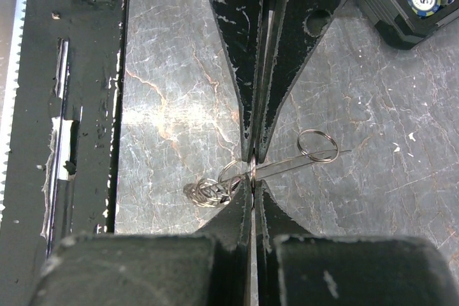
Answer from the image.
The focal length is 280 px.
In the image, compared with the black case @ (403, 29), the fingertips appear lower.
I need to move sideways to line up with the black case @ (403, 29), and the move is 16.2 cm right.
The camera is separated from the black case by 29.9 cm.
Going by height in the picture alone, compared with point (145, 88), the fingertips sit lower.
